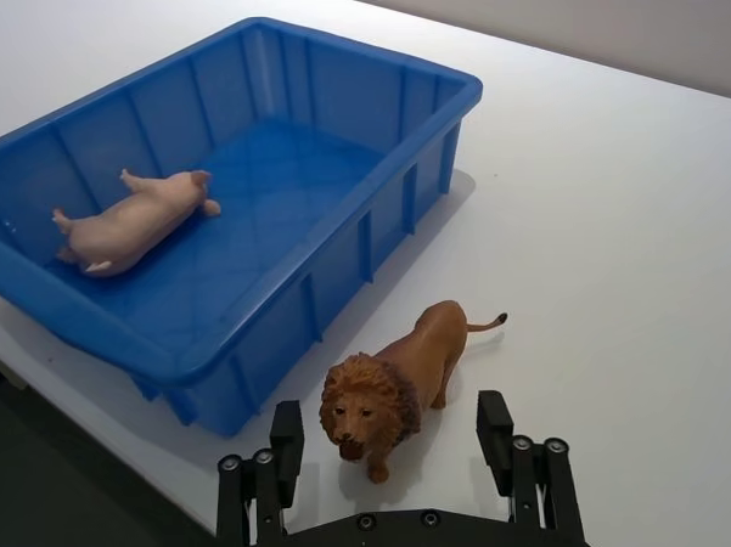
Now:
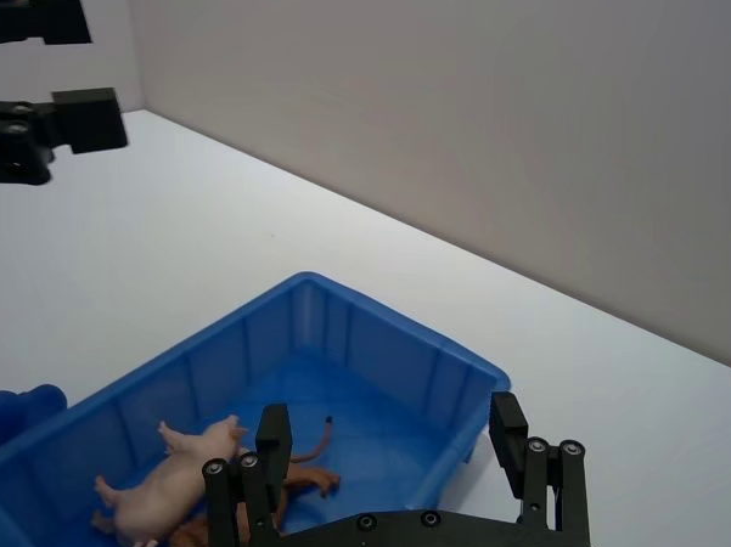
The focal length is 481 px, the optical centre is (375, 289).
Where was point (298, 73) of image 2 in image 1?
out of view
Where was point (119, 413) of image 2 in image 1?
[63, 147]
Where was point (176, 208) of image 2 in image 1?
[122, 15]
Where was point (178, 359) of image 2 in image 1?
[118, 94]
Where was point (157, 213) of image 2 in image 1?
[101, 21]
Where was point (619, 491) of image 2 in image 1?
[607, 206]
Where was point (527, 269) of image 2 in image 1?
[513, 34]
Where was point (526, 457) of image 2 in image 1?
on the gripper
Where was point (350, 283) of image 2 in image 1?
hidden
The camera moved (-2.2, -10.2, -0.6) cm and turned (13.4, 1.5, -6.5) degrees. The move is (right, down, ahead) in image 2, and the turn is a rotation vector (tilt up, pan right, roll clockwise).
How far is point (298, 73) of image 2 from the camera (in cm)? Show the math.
Match in image 1: out of view, so can't triangulate
Depth ≈ 60.6 cm
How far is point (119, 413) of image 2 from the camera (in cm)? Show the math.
Match in image 1: (63, 147)
Lens distortion: small
Without the rotation = (63, 147) rotated by (-13.4, -1.5, 6.5) degrees = (72, 228)
Parallax in y = 228 - 413 = -185 px
Pixels from centre = 228 - 289 = -61 px
Depth = (focal length * move down - pixels from centre * move ahead) / parallax = (481 * (-10.2) - (-61) * (-0.6)) / (-185) = (-4906.2 - 36.6) / (-185) = -4942.8 / (-185) = 26.7 cm
